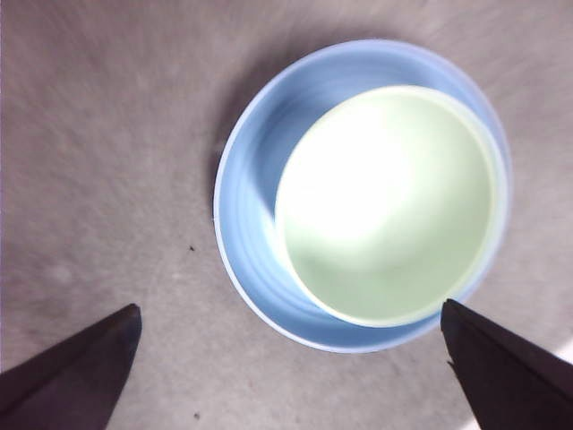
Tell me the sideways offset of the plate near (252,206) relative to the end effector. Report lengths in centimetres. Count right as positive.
-2.8
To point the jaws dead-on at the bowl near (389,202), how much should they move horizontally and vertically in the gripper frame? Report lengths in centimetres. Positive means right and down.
6.8, 2.2
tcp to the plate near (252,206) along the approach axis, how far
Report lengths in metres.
0.148
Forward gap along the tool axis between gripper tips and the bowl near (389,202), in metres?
0.172
